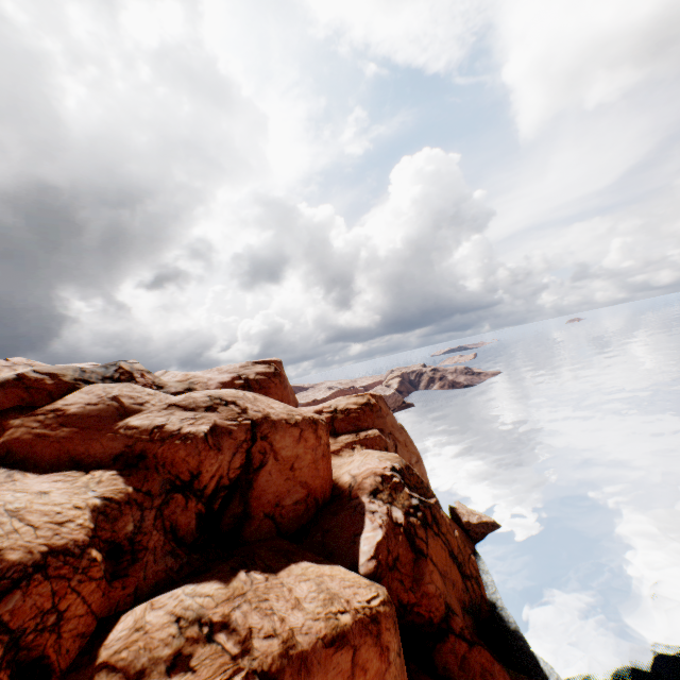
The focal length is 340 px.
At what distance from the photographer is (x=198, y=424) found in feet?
80.8

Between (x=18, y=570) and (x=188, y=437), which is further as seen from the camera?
(x=188, y=437)

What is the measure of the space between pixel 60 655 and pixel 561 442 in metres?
74.8

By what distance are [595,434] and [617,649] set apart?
158 feet

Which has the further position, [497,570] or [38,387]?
[497,570]

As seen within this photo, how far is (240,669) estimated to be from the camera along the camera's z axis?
14031mm

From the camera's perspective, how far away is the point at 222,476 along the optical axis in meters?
23.9

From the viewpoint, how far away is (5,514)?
1448cm

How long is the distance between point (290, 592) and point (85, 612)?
30.0 ft

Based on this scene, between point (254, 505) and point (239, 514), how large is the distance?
1215 mm

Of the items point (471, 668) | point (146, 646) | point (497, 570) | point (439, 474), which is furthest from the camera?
point (439, 474)

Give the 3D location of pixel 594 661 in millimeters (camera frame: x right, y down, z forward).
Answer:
(19214, 24268, 25672)

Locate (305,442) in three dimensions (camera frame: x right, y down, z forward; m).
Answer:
(-3.07, 9.11, 30.22)

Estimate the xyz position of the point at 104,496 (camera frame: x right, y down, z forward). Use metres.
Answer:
(-12.76, 8.50, 18.44)

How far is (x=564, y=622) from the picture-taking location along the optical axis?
2936 cm

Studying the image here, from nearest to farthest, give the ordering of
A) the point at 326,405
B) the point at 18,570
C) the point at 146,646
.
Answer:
1. the point at 18,570
2. the point at 146,646
3. the point at 326,405

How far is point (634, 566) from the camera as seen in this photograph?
109ft

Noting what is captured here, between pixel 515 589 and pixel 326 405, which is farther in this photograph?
pixel 326 405

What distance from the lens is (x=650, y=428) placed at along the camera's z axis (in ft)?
203

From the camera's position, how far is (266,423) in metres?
28.4

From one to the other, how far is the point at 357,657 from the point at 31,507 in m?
16.8

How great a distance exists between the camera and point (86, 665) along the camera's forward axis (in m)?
13.5

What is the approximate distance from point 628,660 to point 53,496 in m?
39.9
